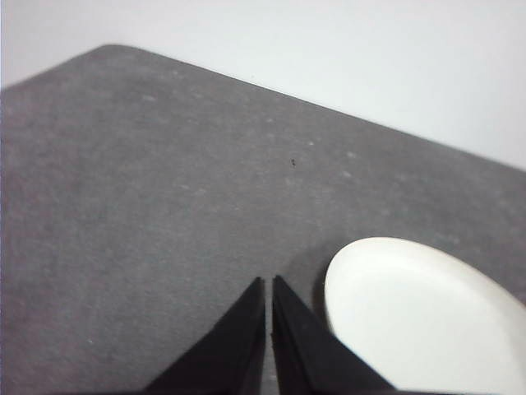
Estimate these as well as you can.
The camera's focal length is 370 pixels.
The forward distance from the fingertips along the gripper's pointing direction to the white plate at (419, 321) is 147 millimeters.
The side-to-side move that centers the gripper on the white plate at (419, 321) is 122 millimeters right.
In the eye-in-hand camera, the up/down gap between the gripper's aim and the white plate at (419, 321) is 131 millimeters down.
